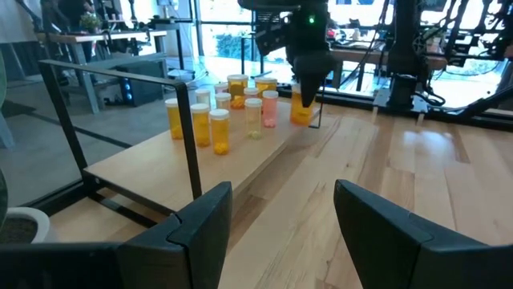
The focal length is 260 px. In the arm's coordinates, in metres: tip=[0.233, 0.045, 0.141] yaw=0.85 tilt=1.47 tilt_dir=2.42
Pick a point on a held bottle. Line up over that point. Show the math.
Held bottle: pixel (300, 106)
Where the gripper would land: below the image
Gap right in the image ≈ 0.067 m
Gap up in the image ≈ 0.373 m
Image right, in the arm's axes = (cos(yaw), sin(yaw)) = (cos(0.85), sin(0.85)) = (0.660, 0.751)
Image up, in the arm's axes = (-sin(yaw), cos(yaw)) = (-0.751, 0.660)
Move = gap right × image right + gap up × image up = 0.067 × (0.660, 0.751) + 0.373 × (-0.751, 0.660) = (-0.236, 0.296) m
Goal = tip + move = (0.233, 0.045) + (-0.236, 0.296) = (-0.003, 0.341) m
Length of the move = √((-0.236)² + 0.296²) = 0.379 m
Lined up to begin with (within 0.02 m)? 0.379 ≥ 0.02, so no
